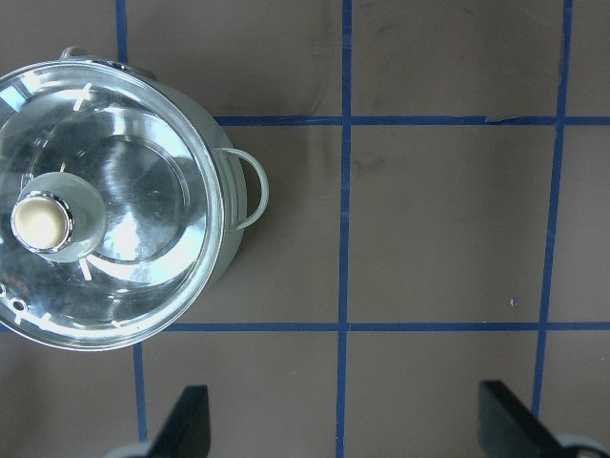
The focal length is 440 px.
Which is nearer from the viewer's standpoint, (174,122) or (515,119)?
(174,122)

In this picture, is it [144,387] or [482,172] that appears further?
[144,387]

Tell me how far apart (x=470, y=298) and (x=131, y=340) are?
371 mm

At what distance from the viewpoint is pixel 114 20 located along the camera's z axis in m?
0.469

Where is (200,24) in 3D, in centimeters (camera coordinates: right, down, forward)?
(-11.8, -21.5, 47.0)

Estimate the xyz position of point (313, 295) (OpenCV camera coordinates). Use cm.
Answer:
(0.3, 8.2, 51.8)

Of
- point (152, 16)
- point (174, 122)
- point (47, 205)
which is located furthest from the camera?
point (152, 16)

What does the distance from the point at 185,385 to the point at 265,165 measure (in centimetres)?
28.3

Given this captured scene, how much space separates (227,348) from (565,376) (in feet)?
1.354

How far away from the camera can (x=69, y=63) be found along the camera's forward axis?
34.5 centimetres

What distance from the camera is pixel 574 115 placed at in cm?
48.6

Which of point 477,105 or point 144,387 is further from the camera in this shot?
point 144,387

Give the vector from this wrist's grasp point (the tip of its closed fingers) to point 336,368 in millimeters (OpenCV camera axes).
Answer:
(21, 113, 373)

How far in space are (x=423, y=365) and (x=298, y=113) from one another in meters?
0.333

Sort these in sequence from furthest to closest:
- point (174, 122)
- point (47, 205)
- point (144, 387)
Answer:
point (144, 387), point (174, 122), point (47, 205)

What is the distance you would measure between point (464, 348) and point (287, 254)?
0.242 metres

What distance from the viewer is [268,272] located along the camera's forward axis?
51.3cm

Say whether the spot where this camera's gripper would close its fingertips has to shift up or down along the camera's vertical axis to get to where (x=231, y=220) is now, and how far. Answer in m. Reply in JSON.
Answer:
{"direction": "up", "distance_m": 0.065}

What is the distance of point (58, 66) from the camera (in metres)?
0.347

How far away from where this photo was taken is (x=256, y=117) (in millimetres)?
486

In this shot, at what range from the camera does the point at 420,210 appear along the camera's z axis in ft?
1.649

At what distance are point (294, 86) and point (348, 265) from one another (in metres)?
0.210

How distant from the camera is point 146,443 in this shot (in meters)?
0.547

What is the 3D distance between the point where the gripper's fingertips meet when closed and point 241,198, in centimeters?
28.3

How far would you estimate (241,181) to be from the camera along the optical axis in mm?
419

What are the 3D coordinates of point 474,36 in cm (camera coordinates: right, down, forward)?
(17.6, -20.3, 47.3)

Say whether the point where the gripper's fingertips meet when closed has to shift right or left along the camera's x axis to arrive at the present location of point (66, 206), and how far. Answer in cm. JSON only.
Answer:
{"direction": "left", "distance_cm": 18.1}
